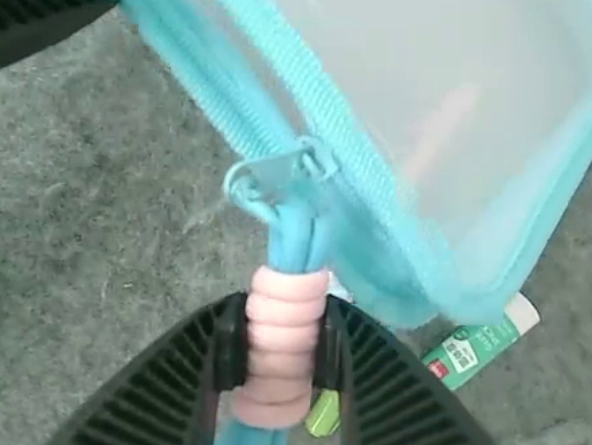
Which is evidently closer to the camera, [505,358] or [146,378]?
[146,378]

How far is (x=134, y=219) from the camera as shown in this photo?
0.883 feet

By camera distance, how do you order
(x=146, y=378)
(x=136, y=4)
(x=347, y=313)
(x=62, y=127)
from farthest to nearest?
(x=62, y=127)
(x=136, y=4)
(x=347, y=313)
(x=146, y=378)

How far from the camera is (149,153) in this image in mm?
269

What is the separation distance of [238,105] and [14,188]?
14.4 centimetres

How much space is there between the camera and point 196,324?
0.385ft

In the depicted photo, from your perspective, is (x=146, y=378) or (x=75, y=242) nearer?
(x=146, y=378)

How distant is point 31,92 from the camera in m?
0.265

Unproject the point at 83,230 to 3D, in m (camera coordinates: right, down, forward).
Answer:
(-0.092, 0.003, 0.268)

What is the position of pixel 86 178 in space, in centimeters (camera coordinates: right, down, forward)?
(-9.1, -1.9, 26.8)

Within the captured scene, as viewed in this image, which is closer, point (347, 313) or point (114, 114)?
point (347, 313)

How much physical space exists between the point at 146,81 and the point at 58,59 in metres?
0.038

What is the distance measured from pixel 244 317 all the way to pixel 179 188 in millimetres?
154

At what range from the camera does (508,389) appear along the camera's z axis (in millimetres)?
280

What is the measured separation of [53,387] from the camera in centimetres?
26.9

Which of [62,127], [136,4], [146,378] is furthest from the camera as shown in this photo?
[62,127]

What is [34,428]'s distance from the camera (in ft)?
0.882

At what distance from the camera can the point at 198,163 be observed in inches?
10.64

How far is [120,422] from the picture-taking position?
92 millimetres

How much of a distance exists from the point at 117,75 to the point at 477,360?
7.87 inches

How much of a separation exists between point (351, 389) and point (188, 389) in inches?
1.07

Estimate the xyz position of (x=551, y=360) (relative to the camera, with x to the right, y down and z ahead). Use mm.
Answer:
(120, 65, 281)

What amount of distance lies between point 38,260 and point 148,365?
18.3 cm
